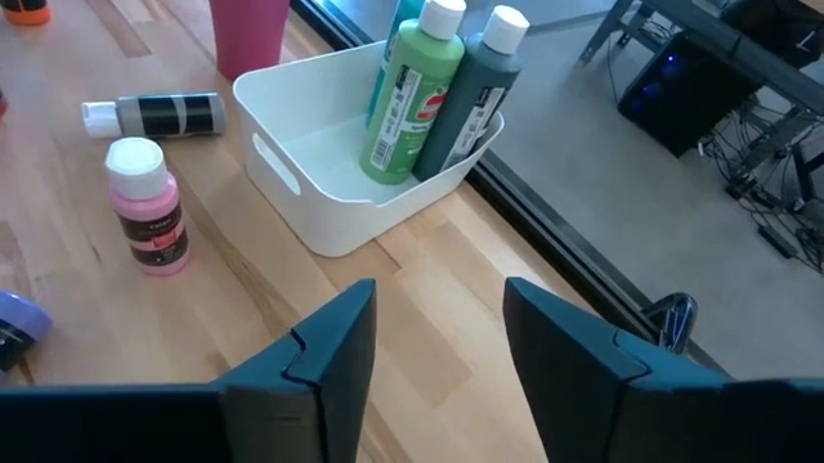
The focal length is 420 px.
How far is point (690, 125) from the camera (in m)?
2.196
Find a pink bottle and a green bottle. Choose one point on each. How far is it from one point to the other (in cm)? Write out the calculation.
Pink bottle: pixel (144, 193), depth ≈ 22.1 cm
Green bottle: pixel (428, 52), depth ≈ 28.8 cm
Gap in the image plane ≈ 18.5 cm
Depth gap = 28.8 - 22.1 = 6.7 cm
Straight-line distance = √(gap in the image plane² + depth gap²) = √(18.5² + 6.7²) = 19.7 cm
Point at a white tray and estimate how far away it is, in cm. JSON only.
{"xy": [301, 98], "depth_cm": 35.8}
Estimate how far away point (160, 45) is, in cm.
41.4
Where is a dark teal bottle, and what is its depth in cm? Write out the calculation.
Position in the image: (491, 64)
Edges: (450, 87), (498, 107)
Size in pixels = √((498 - 450)² + (107 - 87)²) = 52 px
True size ≈ 4.1 cm
Depth = focal length × true size / size in pixels = 420 × 4.1 / 52 = 33.1 cm
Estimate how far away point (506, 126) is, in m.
2.026
